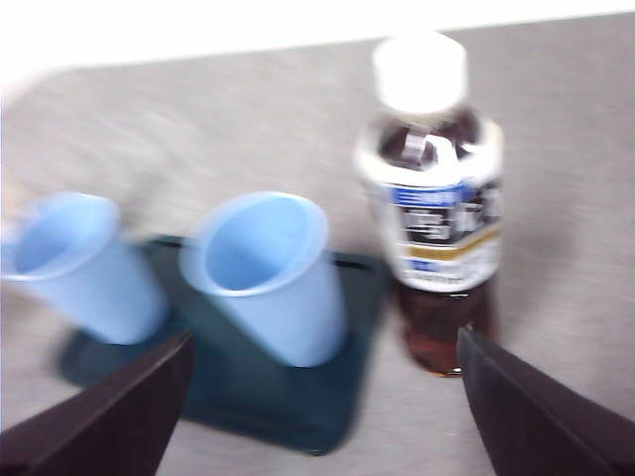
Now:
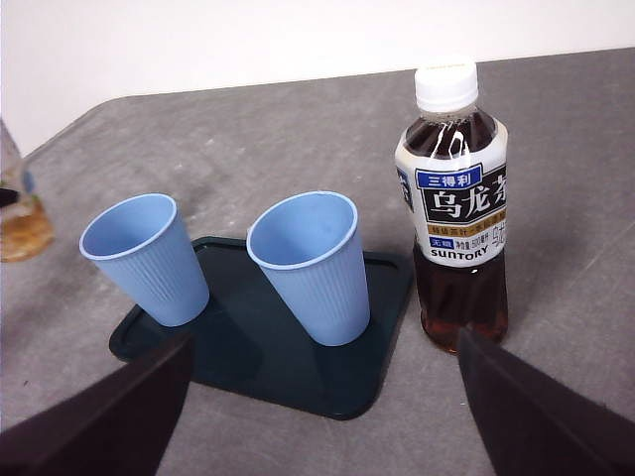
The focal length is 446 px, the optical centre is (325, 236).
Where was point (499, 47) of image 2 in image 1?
[477, 11]
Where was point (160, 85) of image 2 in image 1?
[105, 56]
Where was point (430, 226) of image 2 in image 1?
[409, 248]
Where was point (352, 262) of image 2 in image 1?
[322, 281]
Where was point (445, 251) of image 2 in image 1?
[429, 274]
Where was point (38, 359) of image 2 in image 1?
out of view
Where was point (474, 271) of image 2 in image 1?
[464, 295]
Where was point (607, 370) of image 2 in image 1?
[606, 390]
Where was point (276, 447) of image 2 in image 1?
out of view
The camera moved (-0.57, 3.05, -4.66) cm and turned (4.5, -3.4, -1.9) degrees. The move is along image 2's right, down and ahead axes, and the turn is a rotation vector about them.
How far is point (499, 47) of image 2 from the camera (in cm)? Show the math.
In image 1: (477, 11)
Lens distortion: small
With the camera's turn undone = (477, 11) rotated by (-4.5, 3.4, 1.9) degrees = (508, 54)
Shift in x = 508 − 499 = 9 px, too small to triangulate
Estimated depth ≈ 65.4 cm
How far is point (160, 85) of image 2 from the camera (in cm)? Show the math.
In image 1: (105, 56)
Lens distortion: small
With the camera's turn undone = (105, 56) rotated by (-4.5, 3.4, 1.9) degrees = (148, 93)
Shift in x = 148 − 160 = -12 px
Pixels from centre = 148 − 325 = -177 px
Depth = (focal length × move right − pixels from centre × move ahead) / shift = (446 × (-0.57) − (-177) × (-4.66)) / (-12) = (-254.22 − 824.82) / (-12) = -1079.04 / (-12) = 89.9 cm
